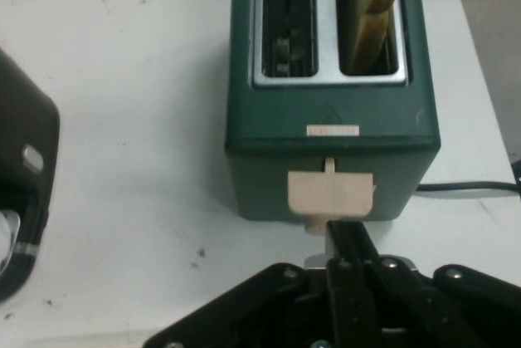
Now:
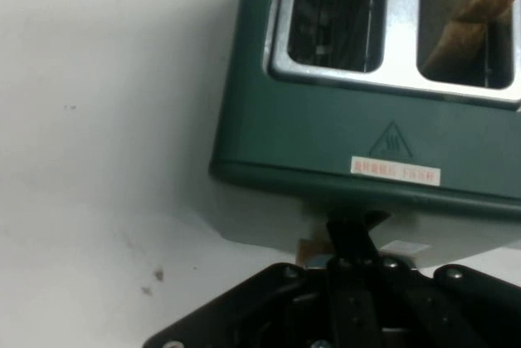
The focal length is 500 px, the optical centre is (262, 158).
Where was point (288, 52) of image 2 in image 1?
[262, 73]
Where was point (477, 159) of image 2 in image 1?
[381, 117]
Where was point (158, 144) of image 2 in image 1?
[188, 160]
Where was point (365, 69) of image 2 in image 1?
[310, 75]
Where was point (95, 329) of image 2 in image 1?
[161, 297]
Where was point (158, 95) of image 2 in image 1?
[183, 126]
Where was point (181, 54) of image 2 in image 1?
[195, 94]
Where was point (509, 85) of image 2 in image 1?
[396, 71]
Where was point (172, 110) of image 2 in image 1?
[195, 135]
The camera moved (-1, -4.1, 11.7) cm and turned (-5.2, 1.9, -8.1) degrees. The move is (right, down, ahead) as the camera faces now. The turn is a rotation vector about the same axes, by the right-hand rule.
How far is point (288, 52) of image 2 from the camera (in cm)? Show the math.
Same point in image 1: (262, 73)
Lens distortion: small
With the camera's turn undone = (262, 73) rotated by (5.2, -1.9, 8.1) degrees = (261, 25)
Parallax in x = 261 - 288 = -27 px
Pixels from centre = 261 - 262 = -1 px
Depth = (focal length * move right - pixels from centre * move ahead) / parallax = (500 * (-1) - (-1) * 11.7) / (-27) = (-500 - (-11.7)) / (-27) = -488.3 / (-27) = 18.1 cm
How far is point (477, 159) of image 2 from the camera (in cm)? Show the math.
Same point in image 1: (381, 117)
Lens distortion: small
With the camera's turn undone = (381, 117) rotated by (5.2, -1.9, 8.1) degrees = (373, 88)
Parallax in x = 373 - 477 = -104 px
Pixels from centre = 373 - 262 = 111 px
Depth = (focal length * move right - pixels from centre * move ahead) / parallax = (500 * (-1) - 111 * 11.7) / (-104) = (-500 - 1298.7) / (-104) = -1798.7 / (-104) = 17.3 cm
